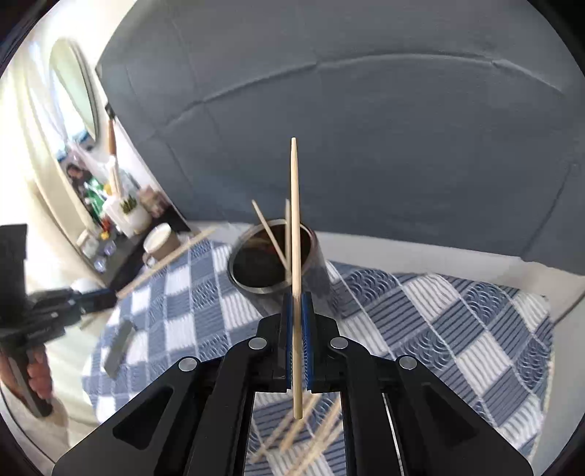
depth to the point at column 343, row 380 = 65 mm
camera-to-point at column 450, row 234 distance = 307 mm
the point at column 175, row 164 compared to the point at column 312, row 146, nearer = the point at column 312, row 146
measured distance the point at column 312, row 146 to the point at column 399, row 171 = 129 mm
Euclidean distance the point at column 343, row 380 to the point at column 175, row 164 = 571 mm
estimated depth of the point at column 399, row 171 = 273 mm
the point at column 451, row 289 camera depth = 289 mm
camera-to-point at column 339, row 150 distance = 292 mm
